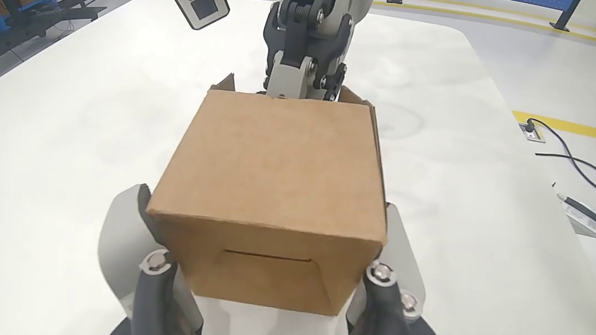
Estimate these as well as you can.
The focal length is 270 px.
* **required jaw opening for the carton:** 0.083 m
